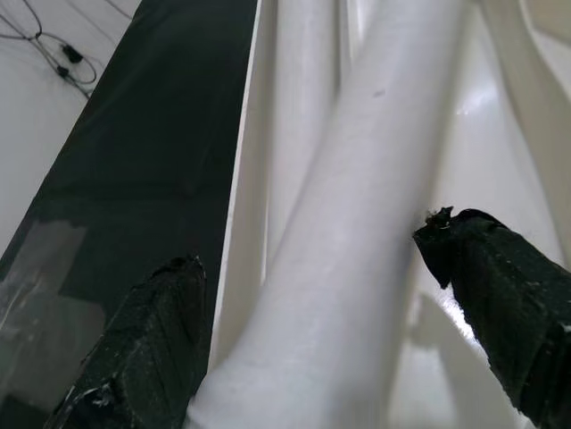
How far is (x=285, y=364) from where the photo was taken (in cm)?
8.4

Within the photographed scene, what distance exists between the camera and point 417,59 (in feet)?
0.425

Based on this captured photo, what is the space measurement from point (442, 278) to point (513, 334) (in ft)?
0.090

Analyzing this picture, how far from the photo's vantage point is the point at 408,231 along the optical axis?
0.103 metres

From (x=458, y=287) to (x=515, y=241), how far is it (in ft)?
0.062

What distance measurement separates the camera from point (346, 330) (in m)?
0.092

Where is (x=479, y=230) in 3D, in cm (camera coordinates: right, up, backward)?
(4.4, -0.4, -8.2)

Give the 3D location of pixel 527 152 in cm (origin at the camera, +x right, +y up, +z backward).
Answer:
(10.6, 2.6, -16.0)

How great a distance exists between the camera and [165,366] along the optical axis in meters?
0.077

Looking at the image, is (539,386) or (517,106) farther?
(517,106)

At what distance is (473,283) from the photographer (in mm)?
82

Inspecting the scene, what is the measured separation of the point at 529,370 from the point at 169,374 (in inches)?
2.71

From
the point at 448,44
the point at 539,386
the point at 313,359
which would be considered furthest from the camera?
the point at 448,44

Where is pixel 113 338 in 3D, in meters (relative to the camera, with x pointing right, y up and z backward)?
(-0.031, -0.023, -0.065)

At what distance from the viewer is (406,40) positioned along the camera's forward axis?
0.130 meters

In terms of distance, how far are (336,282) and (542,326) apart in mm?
46

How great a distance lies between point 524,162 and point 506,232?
0.098 meters

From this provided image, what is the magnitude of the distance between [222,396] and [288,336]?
20 millimetres

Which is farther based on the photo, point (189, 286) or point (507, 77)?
point (507, 77)

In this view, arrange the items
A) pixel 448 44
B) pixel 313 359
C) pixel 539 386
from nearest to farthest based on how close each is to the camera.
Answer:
pixel 539 386, pixel 313 359, pixel 448 44

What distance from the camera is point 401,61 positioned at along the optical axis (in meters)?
0.127

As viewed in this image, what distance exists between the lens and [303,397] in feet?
0.258

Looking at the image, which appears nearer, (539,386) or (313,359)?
(539,386)
